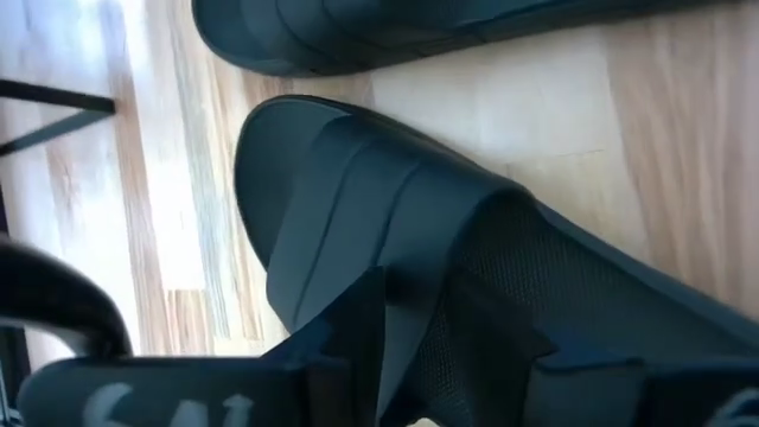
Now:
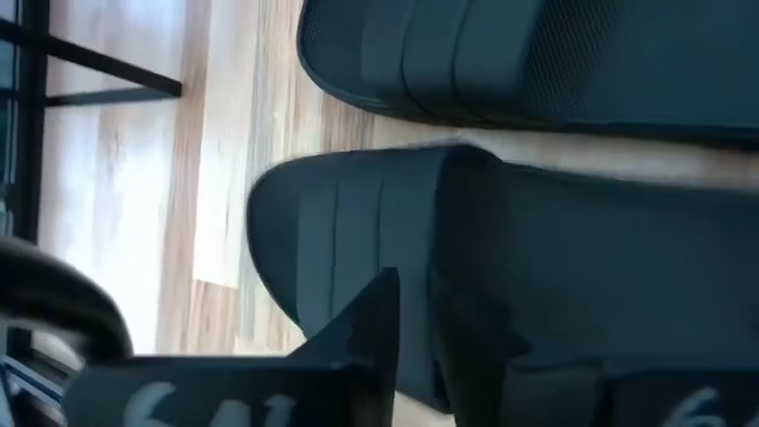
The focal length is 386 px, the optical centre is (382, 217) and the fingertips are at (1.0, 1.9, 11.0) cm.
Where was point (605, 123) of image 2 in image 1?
[494, 17]
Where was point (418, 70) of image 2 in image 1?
[292, 9]
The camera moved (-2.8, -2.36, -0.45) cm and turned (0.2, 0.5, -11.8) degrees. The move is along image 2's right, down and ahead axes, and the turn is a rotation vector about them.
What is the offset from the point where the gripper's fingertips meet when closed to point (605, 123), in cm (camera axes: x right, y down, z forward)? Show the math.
Match in image 1: (494, 17)
Lens distortion: small
Corrected for the turn = (494, 17) rotated by (-0.2, -0.5, 11.8) degrees = (528, 46)
Shift in x = 528 - 605 = -77 px
Pixels from centre = 528 - 382 = 146 px
Depth = (focal length · move right - pixels from centre · move ahead) / shift = (386 · (-2.8) - 146 · (-0.45)) / (-77) = (-1080.8 - (-65.7)) / (-77) = -1015.1 / (-77) = 13.2 cm
Right of the camera = (x - centre x) · depth / focal length = (605 - 382) · 13.2 / 386 = 7.6 cm
Down from the camera = (y - centre y) · depth / focal length = (123 - 217) · 13.2 / 386 = -3.2 cm
From the fingertips = (right, down, depth) - fingertips = (7.6, -3.2, 13.2) - (1.0, 1.9, 11.0) = (6.6, -5.1, 2.2) cm
Is that point where the fingertips would close? no
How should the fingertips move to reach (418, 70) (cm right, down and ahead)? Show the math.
Match in image 1: (292, 9)
Lens distortion: small
Corrected for the turn = (292, 9) rotated by (-0.2, -0.5, 11.8) degrees = (333, -4)
Shift in x = 333 - 418 = -85 px
Pixels from centre = 333 - 382 = -49 px
Depth = (focal length · move right - pixels from centre · move ahead) / shift = (386 · (-2.8) - (-49) · (-0.45)) / (-85) = (-1080.8 - 22.05) / (-85) = -1102.85 / (-85) = 13.0 cm
Right of the camera = (x - centre x) · depth / focal length = (418 - 382) · 13.0 / 386 = 1.2 cm
Down from the camera = (y - centre y) · depth / focal length = (70 - 217) · 13.0 / 386 = -5.0 cm
From the fingertips = (right, down, depth) - fingertips = (1.2, -5.0, 13.0) - (1.0, 1.9, 11.0) = (0.2, -6.9, 2.0) cm
Is that point where the fingertips would close? no
